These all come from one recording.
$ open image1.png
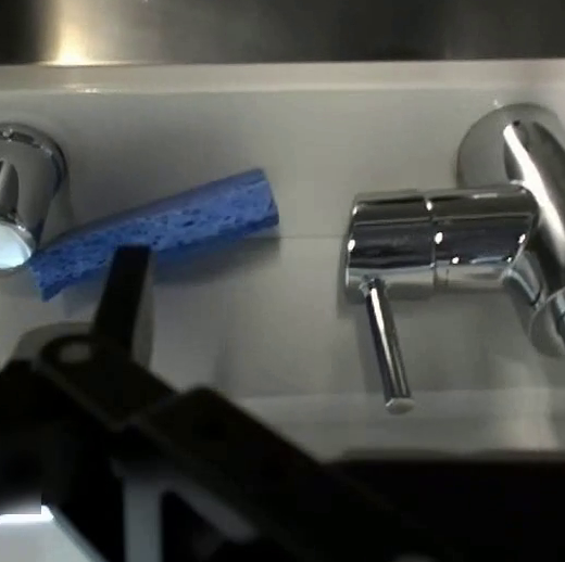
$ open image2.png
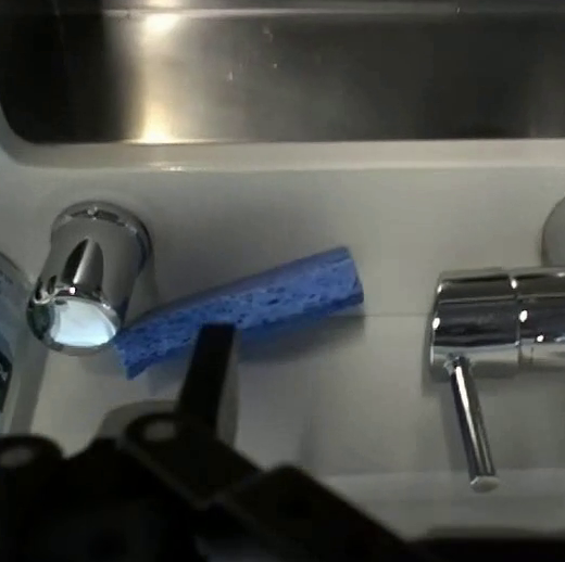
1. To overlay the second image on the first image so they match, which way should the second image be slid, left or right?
Left
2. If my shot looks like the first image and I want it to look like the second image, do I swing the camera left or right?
Left
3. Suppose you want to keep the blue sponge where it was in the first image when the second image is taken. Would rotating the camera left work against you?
Yes
